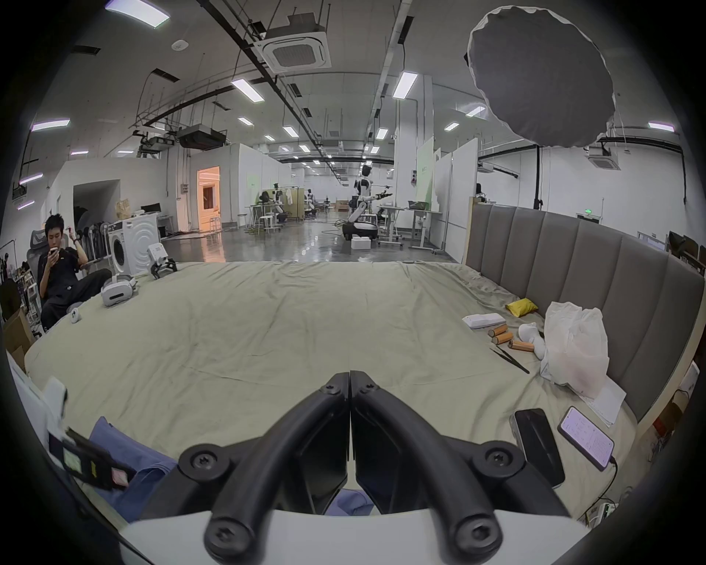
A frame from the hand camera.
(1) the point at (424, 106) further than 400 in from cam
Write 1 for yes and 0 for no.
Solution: 0
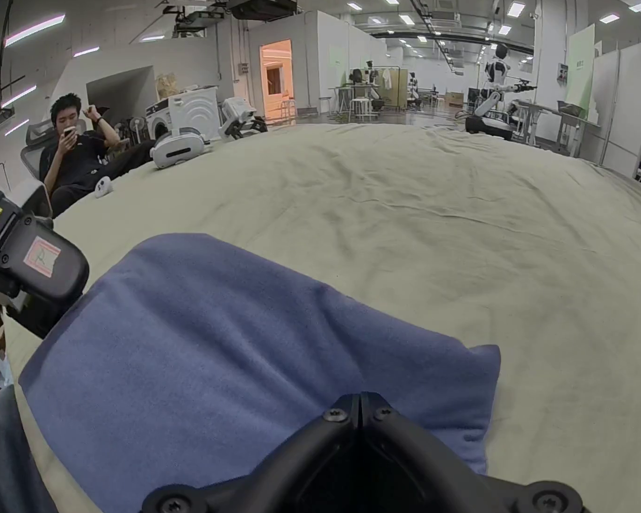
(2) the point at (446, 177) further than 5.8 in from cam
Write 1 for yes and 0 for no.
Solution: 1
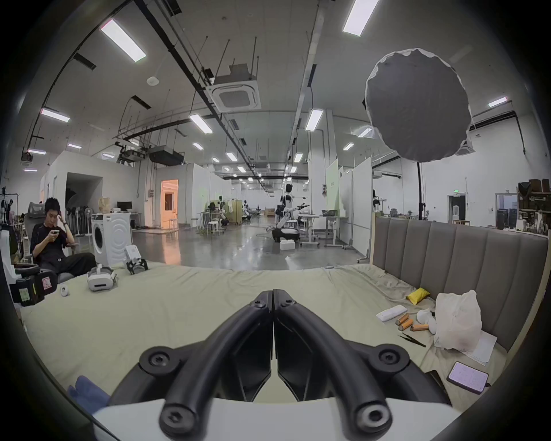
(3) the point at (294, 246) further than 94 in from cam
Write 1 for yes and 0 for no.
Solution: 1
